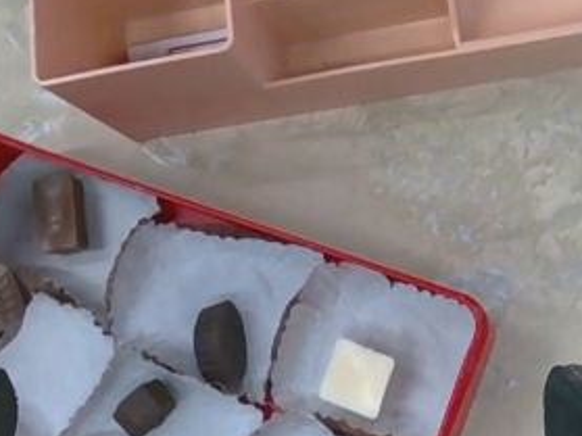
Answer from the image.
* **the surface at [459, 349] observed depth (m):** 0.38
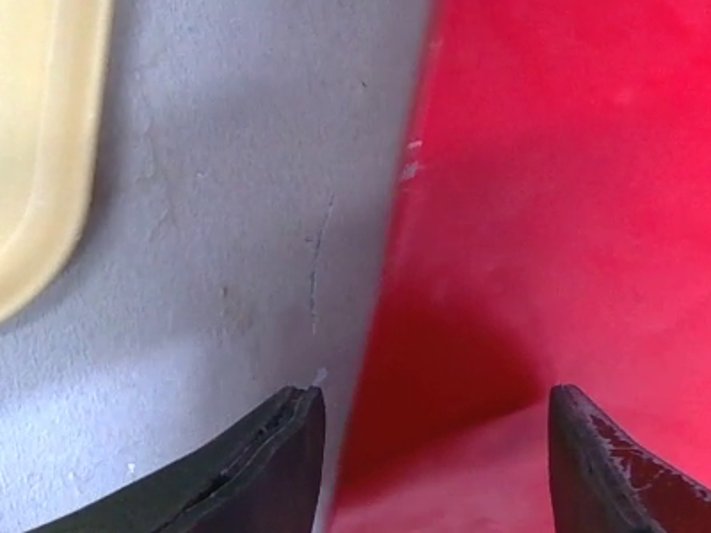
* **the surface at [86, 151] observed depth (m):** 0.16
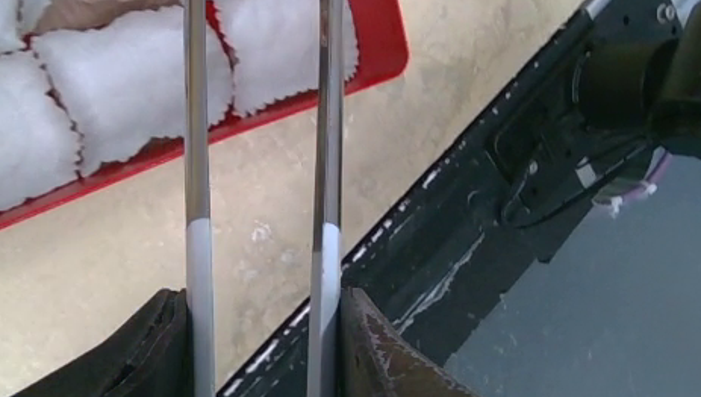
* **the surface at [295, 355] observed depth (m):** 0.40
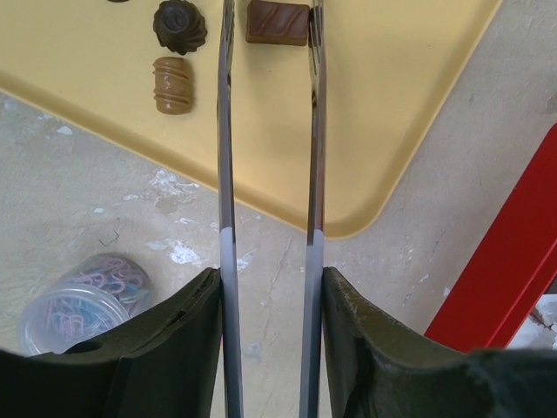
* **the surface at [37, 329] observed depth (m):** 0.21
